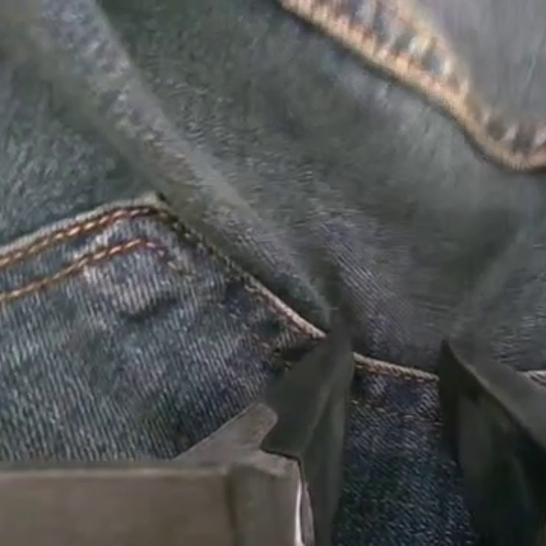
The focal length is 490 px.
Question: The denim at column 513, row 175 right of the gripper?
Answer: yes

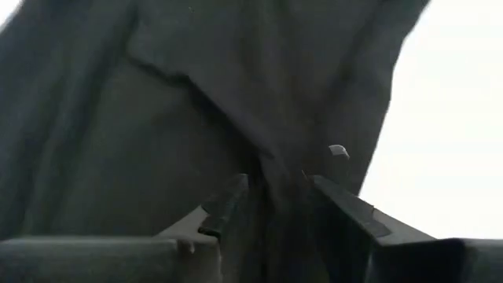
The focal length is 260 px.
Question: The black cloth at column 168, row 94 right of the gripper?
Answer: no

